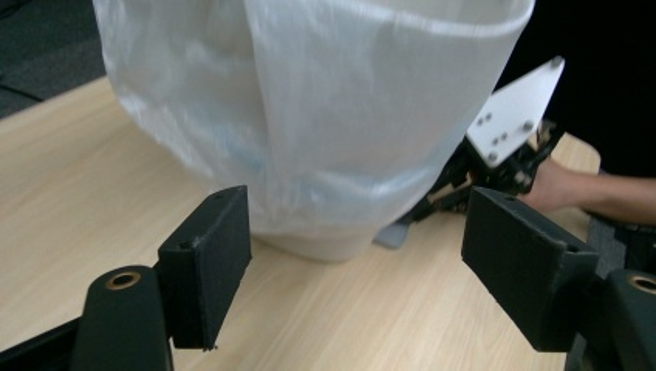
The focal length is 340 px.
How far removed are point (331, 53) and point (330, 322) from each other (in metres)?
0.235

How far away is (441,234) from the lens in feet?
1.219

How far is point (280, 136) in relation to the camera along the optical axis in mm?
162

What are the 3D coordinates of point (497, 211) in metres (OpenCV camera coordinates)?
(0.043, 0.006, 0.086)

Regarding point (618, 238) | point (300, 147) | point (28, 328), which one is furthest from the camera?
point (618, 238)

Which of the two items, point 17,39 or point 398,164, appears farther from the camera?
point 17,39

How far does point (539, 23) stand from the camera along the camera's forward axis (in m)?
1.158

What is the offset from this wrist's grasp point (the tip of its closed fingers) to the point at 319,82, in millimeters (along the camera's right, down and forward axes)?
(-13, -51, 30)

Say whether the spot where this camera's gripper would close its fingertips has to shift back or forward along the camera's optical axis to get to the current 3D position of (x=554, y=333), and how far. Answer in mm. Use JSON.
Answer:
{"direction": "back", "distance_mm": 42}

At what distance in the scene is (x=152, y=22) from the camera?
159 millimetres

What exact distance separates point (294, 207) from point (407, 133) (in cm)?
7.6

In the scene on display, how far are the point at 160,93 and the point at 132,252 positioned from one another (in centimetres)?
17.7

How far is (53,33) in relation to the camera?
4.998ft

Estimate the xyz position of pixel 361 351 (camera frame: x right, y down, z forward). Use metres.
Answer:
(0.028, 0.141, 0.284)

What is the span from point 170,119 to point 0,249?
224mm

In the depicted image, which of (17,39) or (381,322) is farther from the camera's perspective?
(17,39)

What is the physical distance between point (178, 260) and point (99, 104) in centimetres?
42.7

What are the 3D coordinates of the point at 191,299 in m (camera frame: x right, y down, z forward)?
(-0.028, 0.023, 0.068)

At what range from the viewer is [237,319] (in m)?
0.282

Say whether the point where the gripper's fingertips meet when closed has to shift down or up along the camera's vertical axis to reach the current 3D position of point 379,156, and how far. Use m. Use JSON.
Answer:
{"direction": "up", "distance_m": 0.023}

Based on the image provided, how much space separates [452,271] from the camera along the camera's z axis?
34.6 cm

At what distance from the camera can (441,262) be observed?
1.151 feet

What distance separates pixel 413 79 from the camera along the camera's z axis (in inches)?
5.67

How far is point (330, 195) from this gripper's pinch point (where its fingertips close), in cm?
7.9

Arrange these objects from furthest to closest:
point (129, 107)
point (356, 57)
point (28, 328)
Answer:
point (28, 328)
point (129, 107)
point (356, 57)

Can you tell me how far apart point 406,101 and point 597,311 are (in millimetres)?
109

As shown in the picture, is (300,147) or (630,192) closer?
(300,147)
